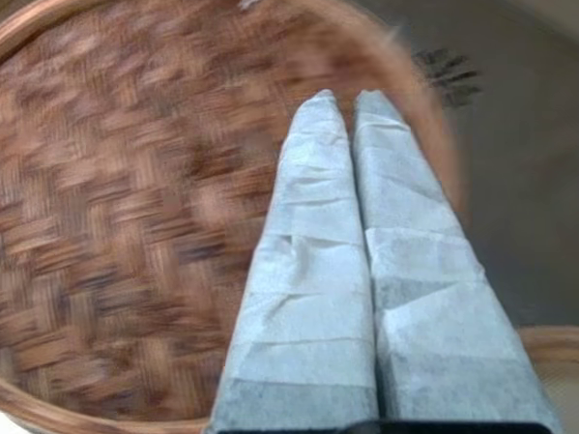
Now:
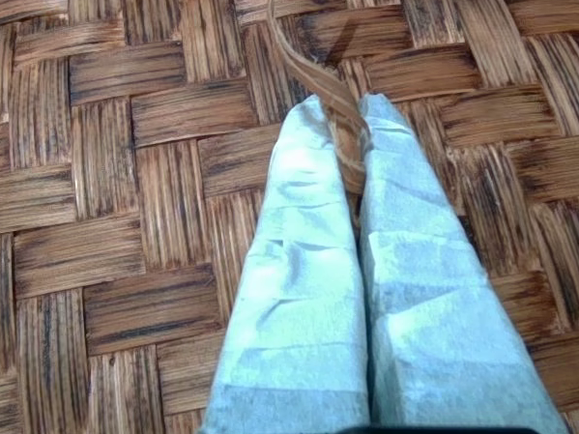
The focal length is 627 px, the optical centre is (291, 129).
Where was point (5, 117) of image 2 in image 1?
[41, 128]
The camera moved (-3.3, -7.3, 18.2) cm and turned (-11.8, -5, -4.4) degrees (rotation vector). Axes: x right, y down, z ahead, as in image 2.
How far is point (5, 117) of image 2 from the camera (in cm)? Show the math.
In image 1: (41, 128)
Lens distortion: small
Without the rotation = (41, 128) rotated by (11.8, 5, 4.4) degrees = (103, -18)
Disparity in y = -18 − 117 = -135 px
Pixels from centre = -18 − 129 = -147 px
Depth = (focal length × move down − pixels from centre × move ahead) / disparity = (627 × (-7.3) − (-147) × 18.2) / (-135) = (-4577.1 − (-2675.4)) / (-135) = -1901.7 / (-135) = 14.1 cm
